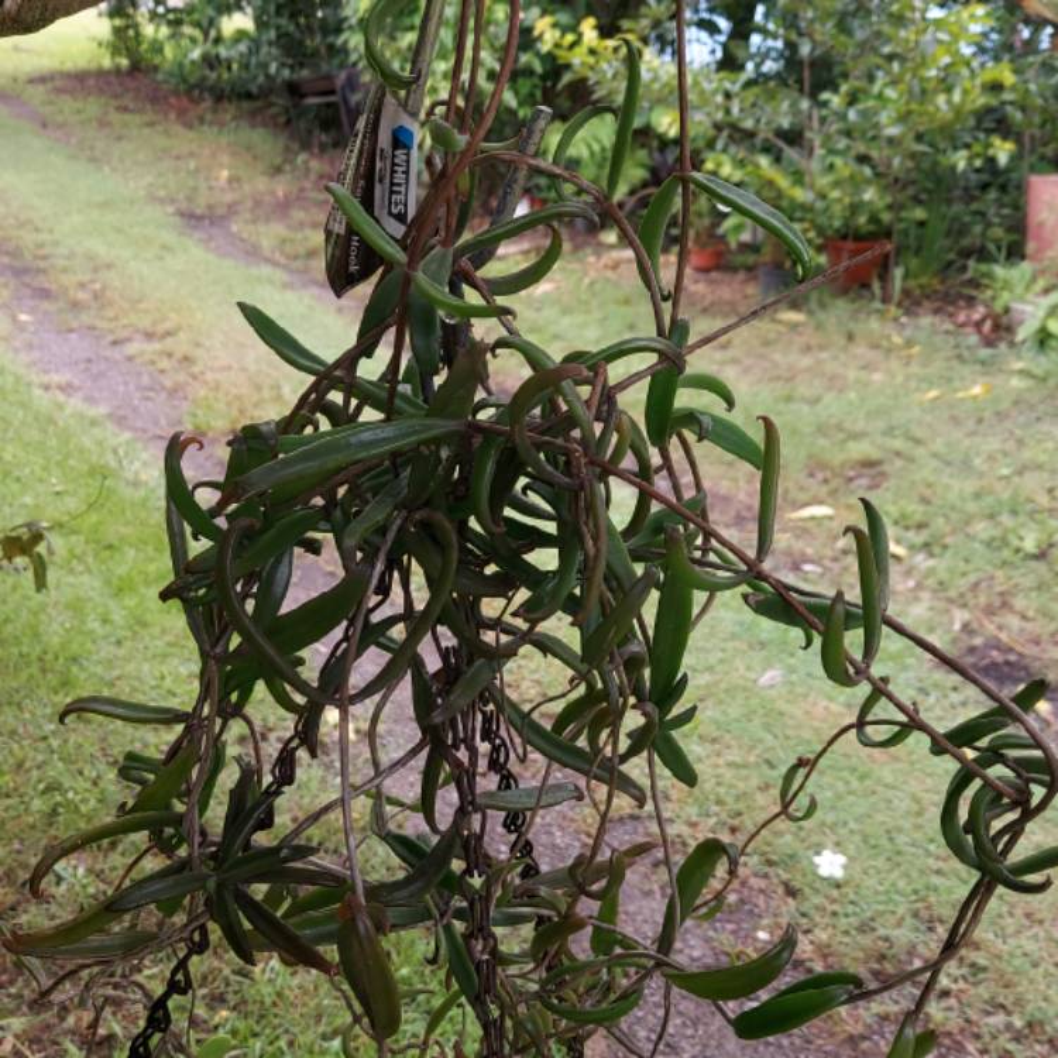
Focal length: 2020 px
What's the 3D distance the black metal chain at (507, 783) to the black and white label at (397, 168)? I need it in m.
0.344
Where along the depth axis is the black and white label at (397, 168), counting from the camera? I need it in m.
1.040
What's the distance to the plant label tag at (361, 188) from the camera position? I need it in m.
1.048
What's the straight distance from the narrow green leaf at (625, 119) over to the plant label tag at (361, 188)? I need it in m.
0.141
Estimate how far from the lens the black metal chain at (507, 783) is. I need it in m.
1.131
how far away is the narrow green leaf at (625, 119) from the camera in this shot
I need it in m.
1.019
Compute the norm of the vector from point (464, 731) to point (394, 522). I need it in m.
0.129
